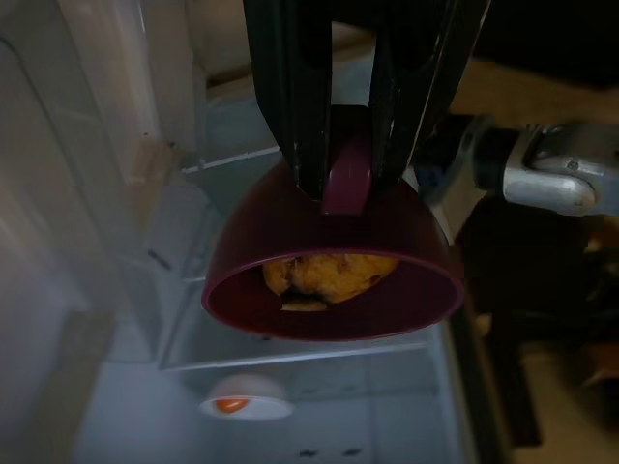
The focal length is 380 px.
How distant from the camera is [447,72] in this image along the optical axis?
0.210 feet

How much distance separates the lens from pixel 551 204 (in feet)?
1.015

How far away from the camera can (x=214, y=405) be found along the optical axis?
0.596m

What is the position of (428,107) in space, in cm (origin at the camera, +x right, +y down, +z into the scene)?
(2.2, -2.4, 6.9)

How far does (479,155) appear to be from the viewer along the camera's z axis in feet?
1.089

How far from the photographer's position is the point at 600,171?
27.7 cm

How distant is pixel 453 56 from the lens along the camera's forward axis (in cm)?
6.2

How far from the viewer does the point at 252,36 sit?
6.3cm

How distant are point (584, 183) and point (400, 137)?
0.284 metres

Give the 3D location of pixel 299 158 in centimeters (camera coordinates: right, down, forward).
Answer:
(-0.2, -1.6, 7.4)

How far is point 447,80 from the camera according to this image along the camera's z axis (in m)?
0.065

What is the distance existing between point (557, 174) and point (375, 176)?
0.277 metres

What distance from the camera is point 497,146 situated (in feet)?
1.068

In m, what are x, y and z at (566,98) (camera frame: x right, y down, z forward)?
(0.611, -0.335, 0.903)

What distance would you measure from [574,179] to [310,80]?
0.992ft

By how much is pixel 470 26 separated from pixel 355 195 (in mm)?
38
